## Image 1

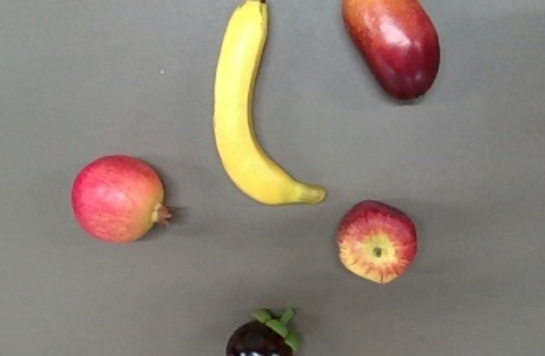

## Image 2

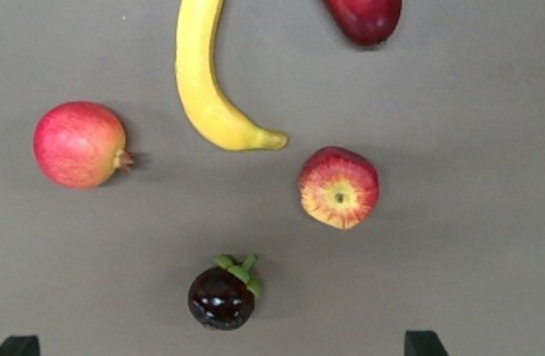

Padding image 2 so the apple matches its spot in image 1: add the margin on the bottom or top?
top
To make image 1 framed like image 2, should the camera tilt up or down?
down
